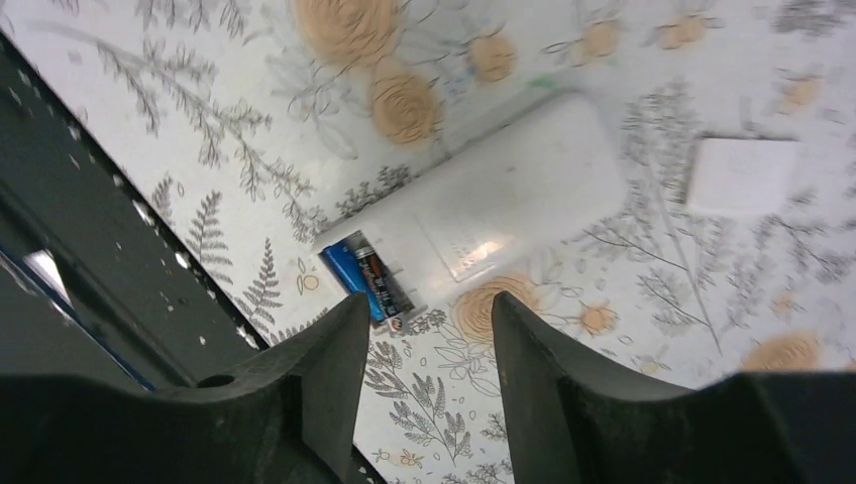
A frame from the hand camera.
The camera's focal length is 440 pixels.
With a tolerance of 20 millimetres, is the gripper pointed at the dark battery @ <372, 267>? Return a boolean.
False
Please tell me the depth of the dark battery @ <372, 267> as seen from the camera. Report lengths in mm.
187 millimetres
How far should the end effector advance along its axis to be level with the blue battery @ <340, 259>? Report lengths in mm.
34 millimetres
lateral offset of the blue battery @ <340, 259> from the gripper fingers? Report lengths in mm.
Left 38 millimetres
